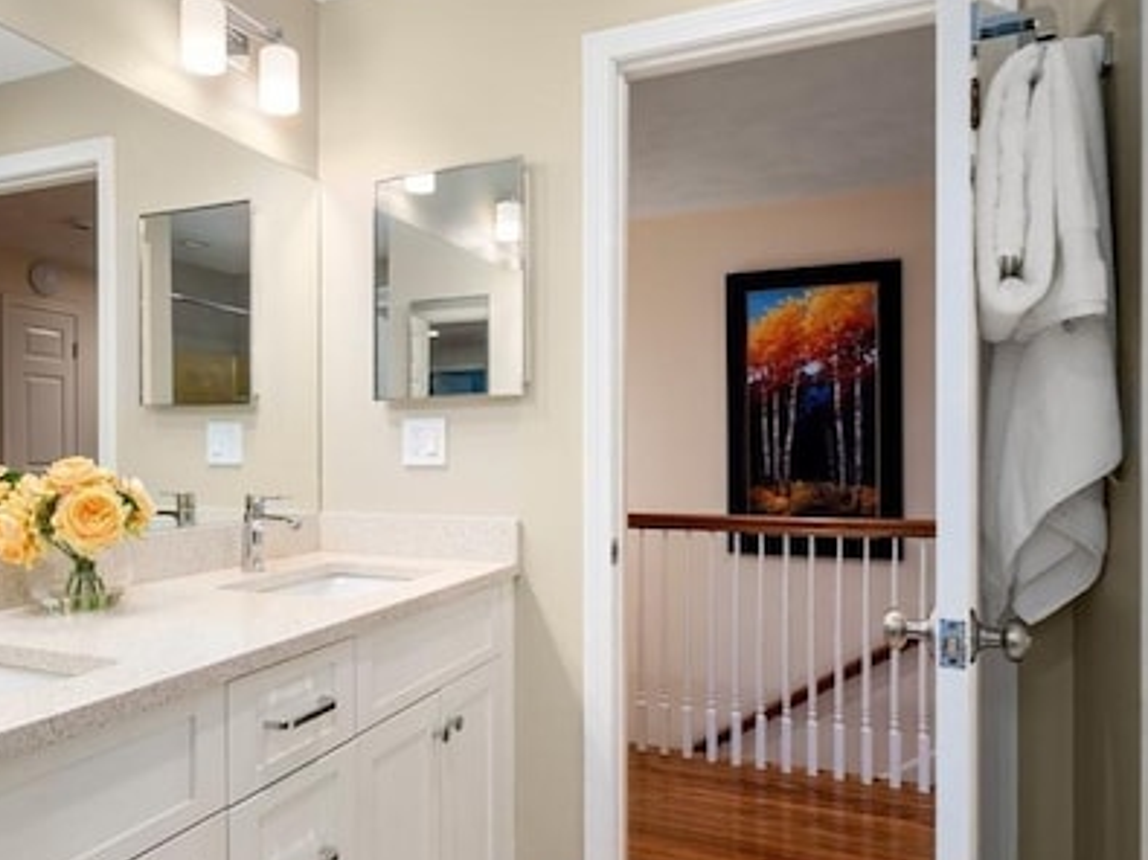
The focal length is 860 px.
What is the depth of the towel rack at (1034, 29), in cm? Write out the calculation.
Edge pixels: (971, 20), (1115, 50)
Real size: about 25.3 cm
Size in pixels = sqrt((1115 - 971)^2 + (50 - 20)^2) = 147 px
Distance from the camera = focal length * real size / size in pixels = 860 * 25.3 / 147 = 148.0 cm
